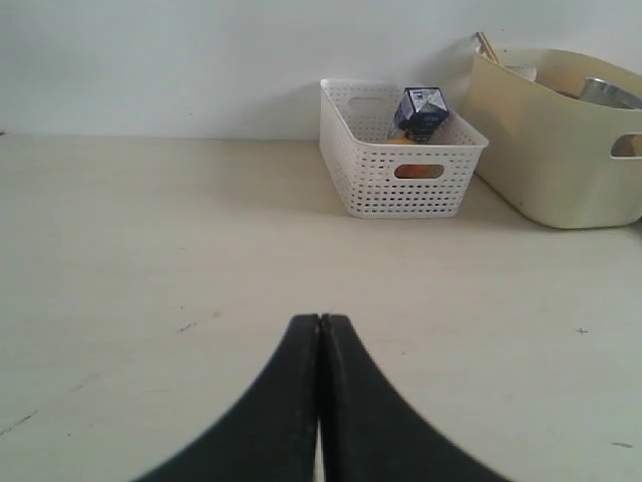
<question>Hey, which is nearer the camera, pixel (401, 266) or pixel (167, 154)?
[a] pixel (401, 266)
[b] pixel (167, 154)</question>
<answer>[a]</answer>
<question>For this image, is pixel (630, 273) less than 300 mm away from the camera?
[a] No
[b] Yes</question>
<answer>[a]</answer>
<question>What is the true 3D distance from pixel (401, 266) to pixel (167, 154)?
[a] 333 mm
[b] 683 mm</question>
<answer>[a]</answer>
